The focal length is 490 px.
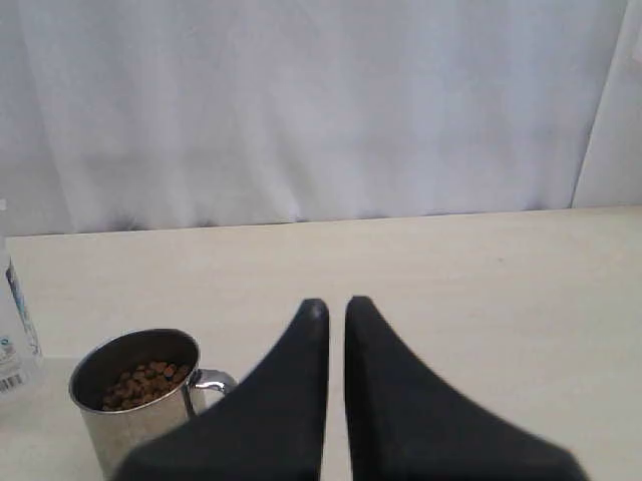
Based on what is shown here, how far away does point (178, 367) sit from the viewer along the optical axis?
1.229 feet

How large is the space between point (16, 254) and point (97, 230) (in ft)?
0.352

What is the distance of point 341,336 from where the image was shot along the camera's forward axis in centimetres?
47.6

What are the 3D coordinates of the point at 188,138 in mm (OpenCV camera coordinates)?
(-180, -112, 675)

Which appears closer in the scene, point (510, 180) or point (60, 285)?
point (60, 285)

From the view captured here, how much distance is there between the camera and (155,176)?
2.307 ft

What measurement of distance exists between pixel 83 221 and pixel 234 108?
293 mm

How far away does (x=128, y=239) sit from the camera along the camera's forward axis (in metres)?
0.708

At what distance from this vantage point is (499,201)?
0.714m

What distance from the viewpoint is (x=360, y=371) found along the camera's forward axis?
0.293ft

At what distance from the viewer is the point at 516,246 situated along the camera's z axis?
0.621 metres

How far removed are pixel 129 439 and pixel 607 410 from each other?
0.343 metres

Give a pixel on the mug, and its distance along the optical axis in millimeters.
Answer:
[130, 416], 304 millimeters

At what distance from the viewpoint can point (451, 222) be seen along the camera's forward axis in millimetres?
692

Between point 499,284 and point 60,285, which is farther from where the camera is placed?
point 60,285

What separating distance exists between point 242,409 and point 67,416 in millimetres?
413

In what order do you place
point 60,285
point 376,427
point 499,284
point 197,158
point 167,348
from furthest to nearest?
point 197,158
point 60,285
point 499,284
point 167,348
point 376,427

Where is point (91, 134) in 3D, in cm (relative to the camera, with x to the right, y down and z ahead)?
(-31.0, -11.8, 67.7)
